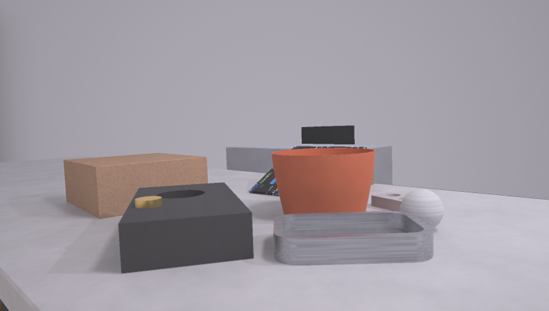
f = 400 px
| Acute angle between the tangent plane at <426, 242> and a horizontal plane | 90 deg |
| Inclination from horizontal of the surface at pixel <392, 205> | 90 deg |
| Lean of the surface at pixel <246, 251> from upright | 0 deg |
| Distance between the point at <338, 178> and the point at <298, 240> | 13.6 cm |
